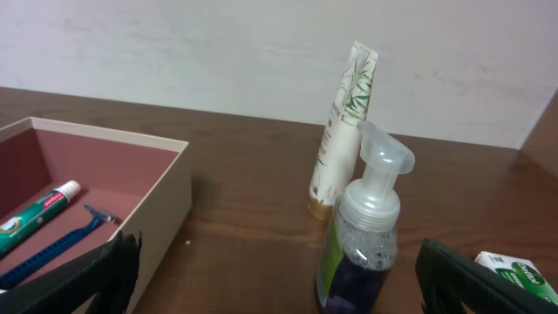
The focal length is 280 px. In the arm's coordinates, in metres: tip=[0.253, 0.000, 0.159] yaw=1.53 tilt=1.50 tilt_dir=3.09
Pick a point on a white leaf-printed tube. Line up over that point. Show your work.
White leaf-printed tube: pixel (337, 153)
Going straight down, the gripper lands: below the picture
Gap right in the picture ≈ 0.071 m
Gap up in the picture ≈ 0.205 m
Picture right, in the arm's axes = (cos(yaw), sin(yaw)) = (cos(1.53), sin(1.53)) = (0.041, 0.999)
Picture up, in the arm's axes = (-sin(yaw), cos(yaw)) = (-0.999, 0.041)
Move = gap right × picture right + gap up × picture up = 0.071 × (0.041, 0.999) + 0.205 × (-0.999, 0.041) = (-0.202, 0.079) m
New position = tip + move = (0.253, 0.000) + (-0.202, 0.079) = (0.051, 0.079) m
Distance to move = √((-0.202)² + 0.079²) = 0.217 m
Lined up before moving (within 0.02 m)? 0.217 ≥ 0.02, so no
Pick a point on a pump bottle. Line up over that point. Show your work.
Pump bottle: pixel (359, 252)
Going straight down, the gripper lands: below the picture
Gap right in the picture ≈ 0.061 m
Gap up in the picture ≈ 0.070 m
Picture right, in the arm's axes = (cos(yaw), sin(yaw)) = (cos(1.53), sin(1.53)) = (0.041, 0.999)
Picture up, in the arm's axes = (-sin(yaw), cos(yaw)) = (-0.999, 0.041)
Move = gap right × picture right + gap up × picture up = 0.061 × (0.041, 0.999) + 0.070 × (-0.999, 0.041) = (-0.067, 0.064) m
New position = tip + move = (0.253, 0.000) + (-0.067, 0.064) = (0.186, 0.064) m
Distance to move = √((-0.067)² + 0.064²) = 0.093 m
Lined up before moving (within 0.02 m)? 0.093 ≥ 0.02, so no
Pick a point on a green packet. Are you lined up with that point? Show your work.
Green packet: pixel (516, 269)
Going straight down, the gripper lands: below the picture
Gap right in the picture ≈ 0.253 m
Gap up in the picture ≈ 0.128 m
Picture right, in the arm's axes = (cos(yaw), sin(yaw)) = (cos(1.53), sin(1.53)) = (0.041, 0.999)
Picture up, in the arm's axes = (-sin(yaw), cos(yaw)) = (-0.999, 0.041)
Move = gap right × picture right + gap up × picture up = 0.253 × (0.041, 0.999) + 0.128 × (-0.999, 0.041) = (-0.117, 0.258) m
New position = tip + move = (0.253, 0.000) + (-0.117, 0.258) = (0.136, 0.258) m
Distance to move = √((-0.117)² + 0.258²) = 0.283 m
Lined up (within 0.02 m)? 0.283 ≥ 0.02, so no
